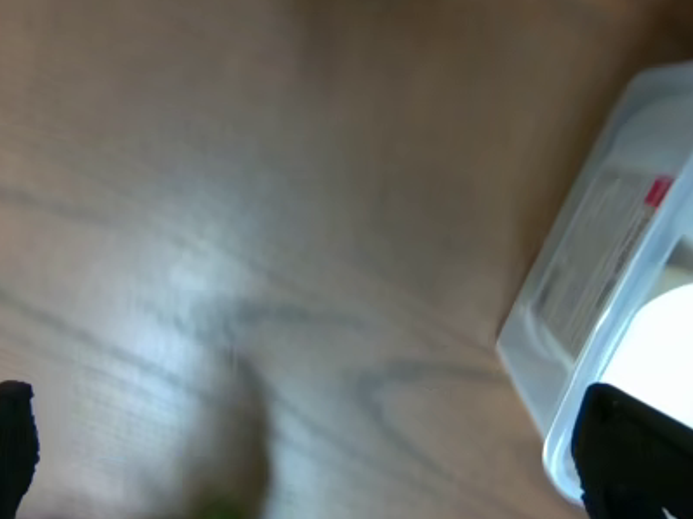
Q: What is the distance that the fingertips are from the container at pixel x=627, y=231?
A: 17 centimeters
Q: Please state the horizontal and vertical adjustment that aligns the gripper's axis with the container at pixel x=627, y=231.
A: right by 13 centimeters, then down by 3 centimeters
